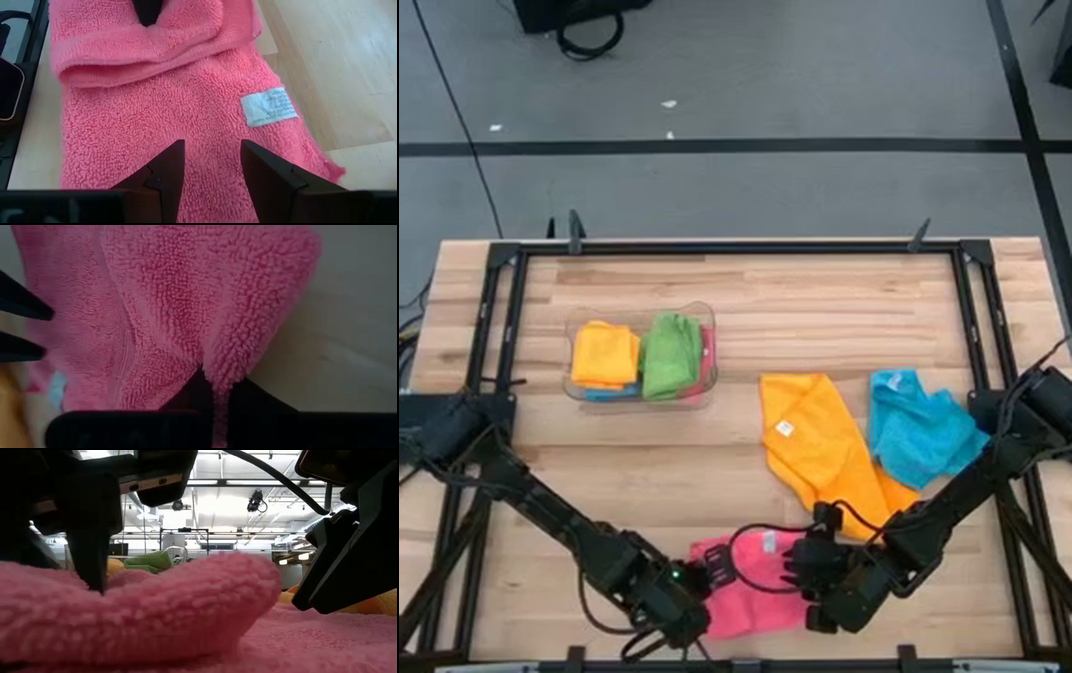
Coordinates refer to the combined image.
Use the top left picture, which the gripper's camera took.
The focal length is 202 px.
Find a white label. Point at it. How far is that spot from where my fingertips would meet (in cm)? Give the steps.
Where the fingertips would meet: at (217, 146), depth ≈ 10.9 cm
White label: at (269, 105), depth ≈ 11.6 cm
Ahead = object depth - fingertip depth = 11.6 - 10.9 = 0.7 cm
Right of the fingertips ≈ 3.1 cm
Down from the fingertips ≈ -2.2 cm
Straight-line distance = sqrt(ahead^2 + right^2 + down^2) = sqrt(0.7^2 + 3.1^2 + (-2.2)^2) = 3.9 cm
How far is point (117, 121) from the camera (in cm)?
12.4
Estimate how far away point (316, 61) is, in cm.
14.7
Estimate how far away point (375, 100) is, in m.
0.130
